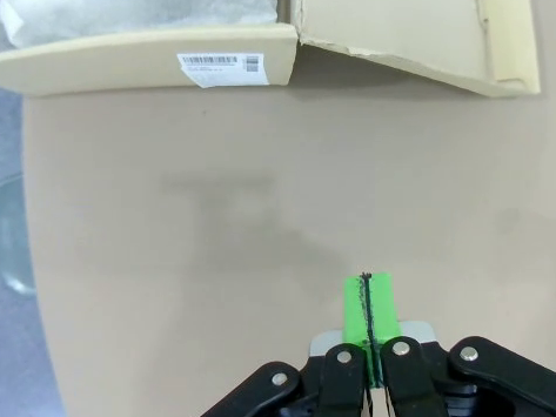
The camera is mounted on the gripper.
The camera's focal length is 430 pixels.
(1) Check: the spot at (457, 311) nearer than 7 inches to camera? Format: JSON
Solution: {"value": false}
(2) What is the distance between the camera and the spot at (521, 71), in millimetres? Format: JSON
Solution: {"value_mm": 298}
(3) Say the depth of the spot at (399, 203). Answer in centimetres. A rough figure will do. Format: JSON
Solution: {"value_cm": 33}
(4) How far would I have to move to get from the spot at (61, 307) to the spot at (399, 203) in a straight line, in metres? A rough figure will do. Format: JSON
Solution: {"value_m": 0.30}
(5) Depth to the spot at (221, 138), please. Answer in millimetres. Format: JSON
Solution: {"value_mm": 325}
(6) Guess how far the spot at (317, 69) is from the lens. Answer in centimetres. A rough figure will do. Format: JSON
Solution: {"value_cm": 32}
